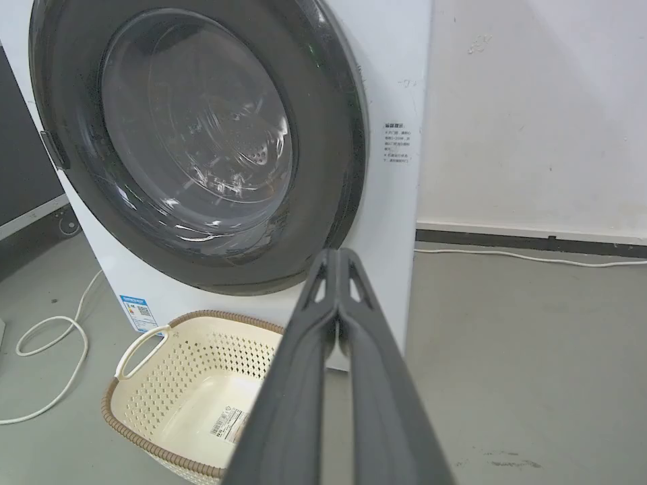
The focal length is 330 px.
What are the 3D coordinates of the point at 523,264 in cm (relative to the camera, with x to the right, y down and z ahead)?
(56.3, 6.1, 90.0)

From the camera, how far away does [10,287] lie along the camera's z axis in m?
1.029

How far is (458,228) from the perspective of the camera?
97.1 cm

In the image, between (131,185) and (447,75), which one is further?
(447,75)

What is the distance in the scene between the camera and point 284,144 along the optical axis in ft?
1.550

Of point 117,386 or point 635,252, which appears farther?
point 635,252

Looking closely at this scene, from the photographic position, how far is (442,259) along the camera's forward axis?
0.955 metres

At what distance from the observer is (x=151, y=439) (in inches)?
21.80

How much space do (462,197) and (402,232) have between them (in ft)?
1.872

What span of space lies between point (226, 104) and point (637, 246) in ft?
3.522

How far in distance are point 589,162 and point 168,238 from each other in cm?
97.3

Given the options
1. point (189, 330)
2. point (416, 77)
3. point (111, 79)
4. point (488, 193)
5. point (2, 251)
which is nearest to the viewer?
point (416, 77)

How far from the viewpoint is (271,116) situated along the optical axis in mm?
461

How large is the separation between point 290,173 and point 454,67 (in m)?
0.587

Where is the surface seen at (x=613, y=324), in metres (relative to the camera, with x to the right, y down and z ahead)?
(0.661, 0.185, 0.700)

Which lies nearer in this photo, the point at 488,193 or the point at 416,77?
the point at 416,77

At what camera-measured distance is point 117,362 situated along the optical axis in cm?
73.2

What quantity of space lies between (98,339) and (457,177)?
1.022 m

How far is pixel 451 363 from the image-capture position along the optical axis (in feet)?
2.179

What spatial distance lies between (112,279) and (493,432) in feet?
2.601

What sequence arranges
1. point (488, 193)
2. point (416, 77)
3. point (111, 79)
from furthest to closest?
point (488, 193), point (111, 79), point (416, 77)

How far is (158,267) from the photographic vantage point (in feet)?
1.854

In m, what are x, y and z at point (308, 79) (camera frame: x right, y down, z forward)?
(-0.015, -0.174, 0.368)
